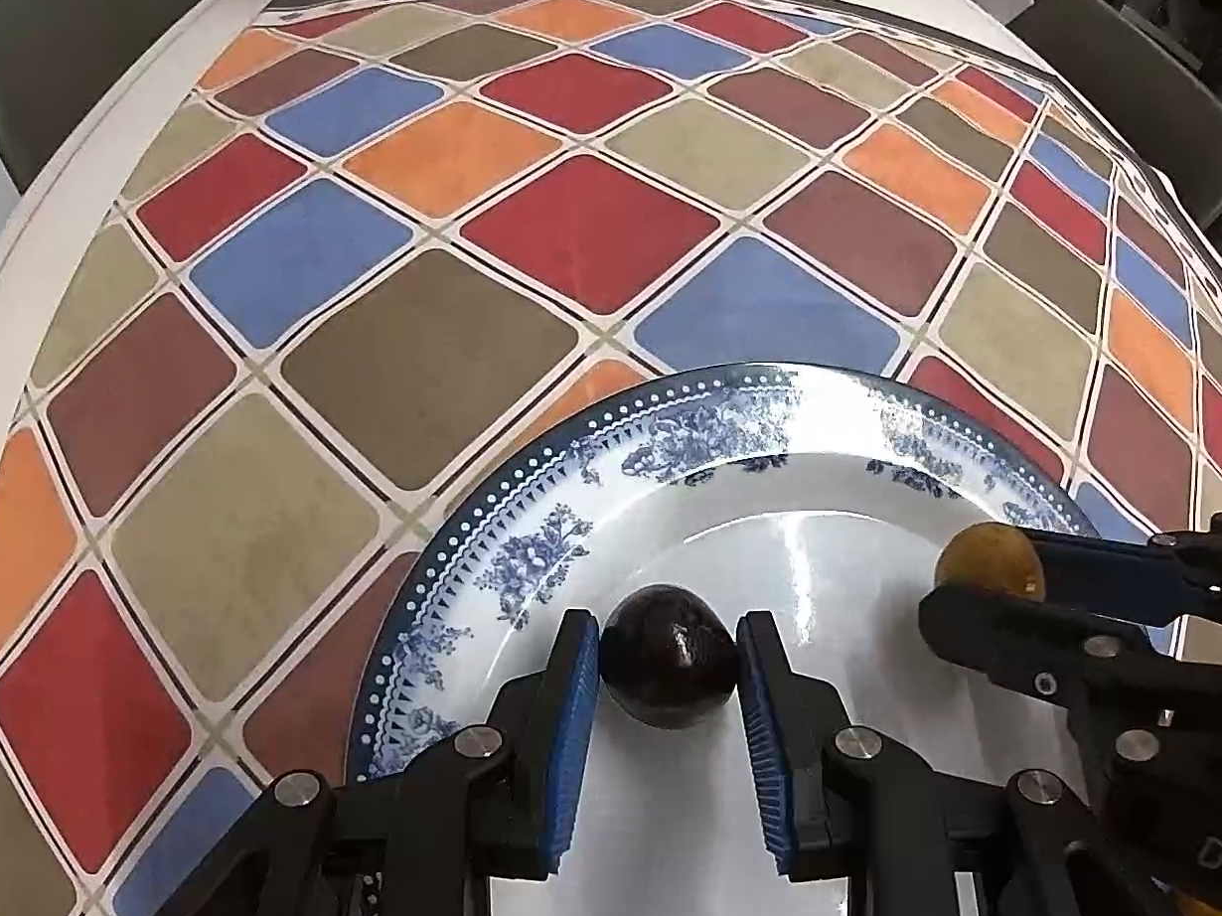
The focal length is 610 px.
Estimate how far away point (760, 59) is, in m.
0.289
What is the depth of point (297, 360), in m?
0.158
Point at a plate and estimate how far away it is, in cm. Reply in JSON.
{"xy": [515, 495], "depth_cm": 13.6}
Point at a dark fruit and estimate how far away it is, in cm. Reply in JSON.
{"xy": [668, 656], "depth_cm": 11.2}
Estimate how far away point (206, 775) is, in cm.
10.4
